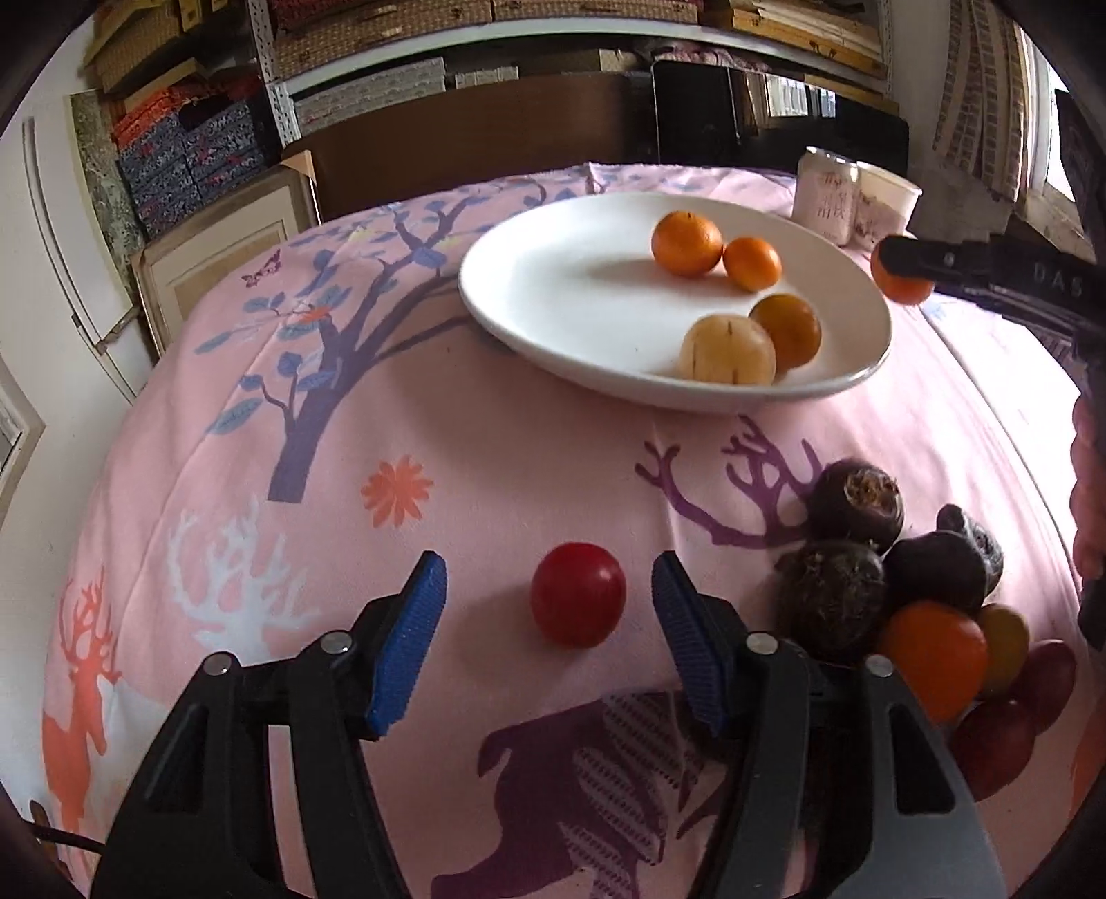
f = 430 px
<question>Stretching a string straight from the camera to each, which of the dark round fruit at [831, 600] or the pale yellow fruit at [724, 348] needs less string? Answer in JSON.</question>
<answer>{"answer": "the dark round fruit"}</answer>
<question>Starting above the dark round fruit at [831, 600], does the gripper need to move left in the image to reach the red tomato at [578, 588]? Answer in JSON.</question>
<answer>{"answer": "yes"}</answer>
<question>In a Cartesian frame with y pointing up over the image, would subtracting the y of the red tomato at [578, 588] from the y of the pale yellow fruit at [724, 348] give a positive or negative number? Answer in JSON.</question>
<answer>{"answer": "positive"}</answer>
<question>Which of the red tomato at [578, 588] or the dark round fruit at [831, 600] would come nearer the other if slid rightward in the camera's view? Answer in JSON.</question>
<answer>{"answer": "the red tomato"}</answer>
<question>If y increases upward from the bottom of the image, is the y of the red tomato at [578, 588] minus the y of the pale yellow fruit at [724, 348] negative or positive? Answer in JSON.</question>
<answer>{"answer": "negative"}</answer>
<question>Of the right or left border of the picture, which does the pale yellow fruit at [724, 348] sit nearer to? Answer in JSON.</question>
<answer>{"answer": "right"}</answer>
